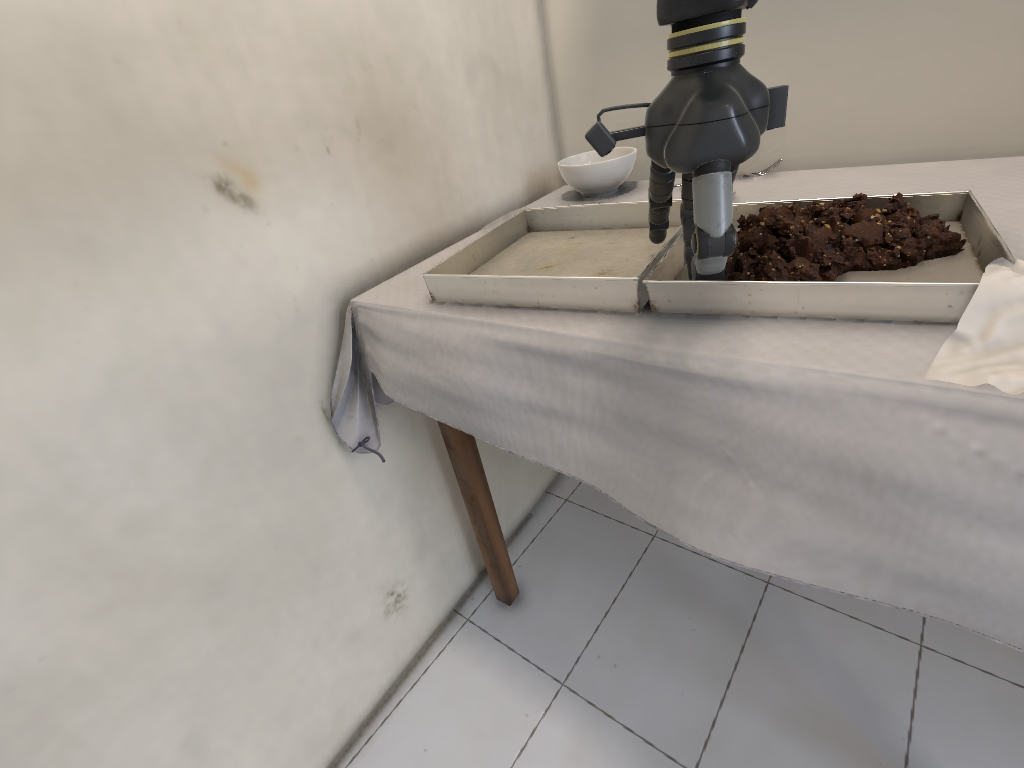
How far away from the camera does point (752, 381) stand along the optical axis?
1.283 ft

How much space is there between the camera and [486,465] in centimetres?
111.7

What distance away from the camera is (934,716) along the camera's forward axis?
0.786m

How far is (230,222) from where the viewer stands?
598 millimetres

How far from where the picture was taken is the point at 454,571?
1089mm

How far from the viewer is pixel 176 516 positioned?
607 millimetres

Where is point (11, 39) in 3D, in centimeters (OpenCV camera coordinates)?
(-43.7, -30.1, 43.1)

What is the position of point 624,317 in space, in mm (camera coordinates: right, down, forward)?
(114, -67, 500)

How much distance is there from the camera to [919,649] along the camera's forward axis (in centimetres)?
86.9

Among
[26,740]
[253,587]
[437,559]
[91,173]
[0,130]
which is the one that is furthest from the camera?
[437,559]

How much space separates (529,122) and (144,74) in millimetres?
702

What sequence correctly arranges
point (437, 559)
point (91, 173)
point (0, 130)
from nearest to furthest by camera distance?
point (0, 130), point (91, 173), point (437, 559)

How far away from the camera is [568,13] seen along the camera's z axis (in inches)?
38.27

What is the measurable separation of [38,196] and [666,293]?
599 mm

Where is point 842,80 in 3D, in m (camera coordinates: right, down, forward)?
(0.533, -0.490, 0.796)

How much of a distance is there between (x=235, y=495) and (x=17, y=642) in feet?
0.777

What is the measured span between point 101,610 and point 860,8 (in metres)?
1.300

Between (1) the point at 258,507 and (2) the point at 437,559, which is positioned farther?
(2) the point at 437,559

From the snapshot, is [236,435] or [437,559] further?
[437,559]

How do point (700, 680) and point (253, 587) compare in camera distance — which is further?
point (700, 680)

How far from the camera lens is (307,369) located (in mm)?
715

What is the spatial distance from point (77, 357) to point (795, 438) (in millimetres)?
677

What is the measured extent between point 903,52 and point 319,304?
94.8 centimetres
